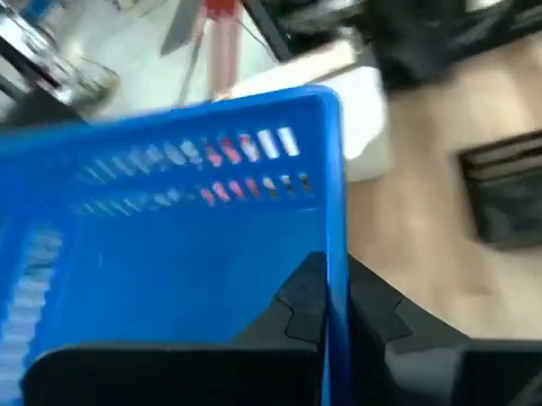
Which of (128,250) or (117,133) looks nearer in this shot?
(117,133)

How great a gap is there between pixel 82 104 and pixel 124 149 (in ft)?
13.558

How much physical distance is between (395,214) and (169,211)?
31.5cm

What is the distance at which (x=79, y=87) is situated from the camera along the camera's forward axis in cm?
380.7

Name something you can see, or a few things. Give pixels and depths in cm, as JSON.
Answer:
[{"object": "blue basket", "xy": [333, 244], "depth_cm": 9.1}]

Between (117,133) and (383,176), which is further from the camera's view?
(383,176)

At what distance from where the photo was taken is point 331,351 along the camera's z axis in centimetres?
8.3

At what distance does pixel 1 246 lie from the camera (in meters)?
0.190

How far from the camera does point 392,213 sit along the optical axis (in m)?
0.439

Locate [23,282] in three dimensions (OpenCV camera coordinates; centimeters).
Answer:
(-12.6, 4.1, 19.5)

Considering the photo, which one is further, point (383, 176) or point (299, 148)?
point (383, 176)

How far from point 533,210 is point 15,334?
0.420 metres

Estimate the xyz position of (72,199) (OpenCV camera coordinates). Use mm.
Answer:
(-102, -2, 197)

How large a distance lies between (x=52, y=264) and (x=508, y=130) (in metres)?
0.466

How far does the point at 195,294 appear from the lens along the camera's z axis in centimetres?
17.3

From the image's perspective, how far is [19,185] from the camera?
18.9 cm

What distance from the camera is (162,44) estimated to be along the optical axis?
11.853 ft

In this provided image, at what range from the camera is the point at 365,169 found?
0.464m
